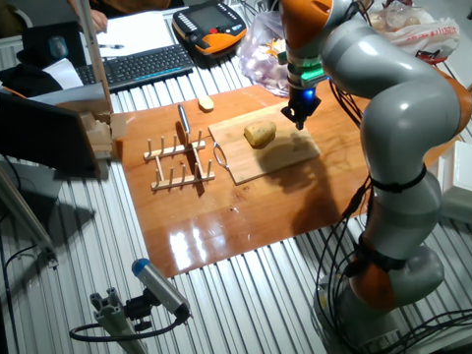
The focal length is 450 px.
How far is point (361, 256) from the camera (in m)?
0.970
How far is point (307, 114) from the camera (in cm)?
130.6
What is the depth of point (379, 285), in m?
0.947
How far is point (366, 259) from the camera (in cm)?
95.7
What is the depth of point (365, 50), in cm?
89.3
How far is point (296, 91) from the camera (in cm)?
121.9
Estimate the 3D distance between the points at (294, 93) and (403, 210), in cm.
48.6
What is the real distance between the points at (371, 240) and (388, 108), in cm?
30.4
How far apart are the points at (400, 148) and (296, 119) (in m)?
0.536
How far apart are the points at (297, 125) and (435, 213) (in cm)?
53.5
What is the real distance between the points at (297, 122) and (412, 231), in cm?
52.8
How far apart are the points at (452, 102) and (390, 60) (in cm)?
15.3
